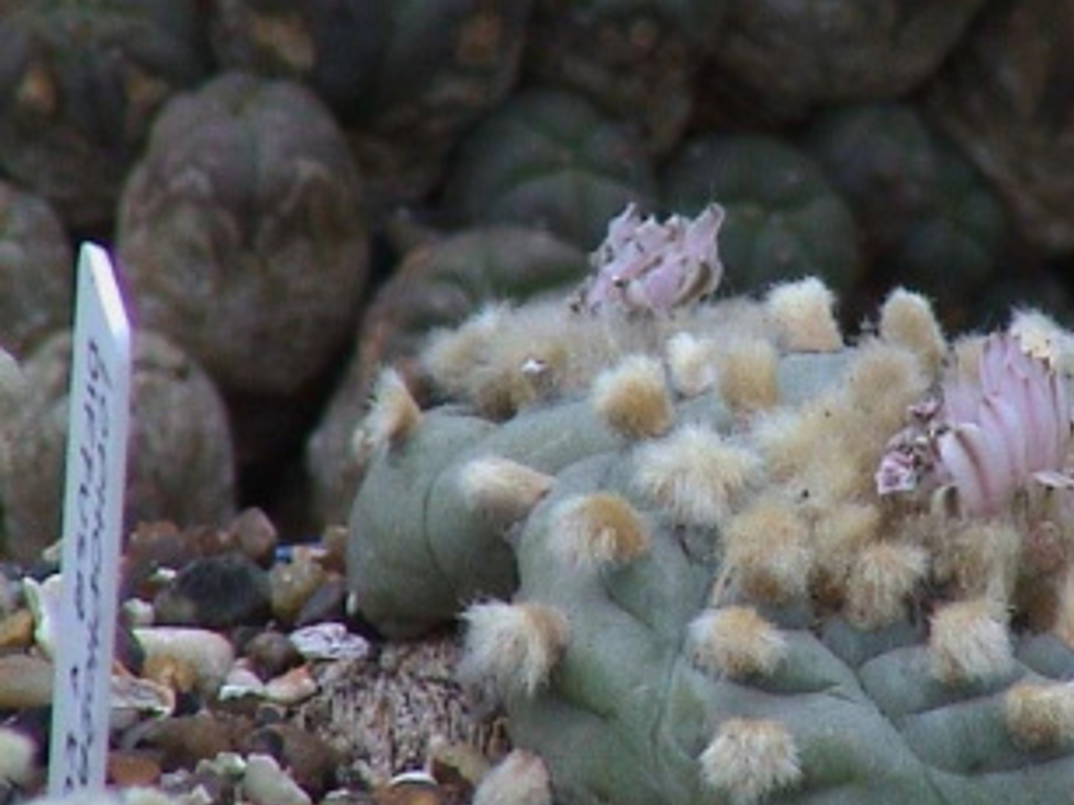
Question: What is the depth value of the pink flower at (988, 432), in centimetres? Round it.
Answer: 33 centimetres.

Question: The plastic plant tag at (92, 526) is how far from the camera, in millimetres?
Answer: 315 millimetres.

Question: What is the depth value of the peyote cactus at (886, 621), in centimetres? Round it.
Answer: 33 centimetres.

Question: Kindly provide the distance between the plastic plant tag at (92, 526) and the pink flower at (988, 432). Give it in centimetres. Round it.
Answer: 8 centimetres.

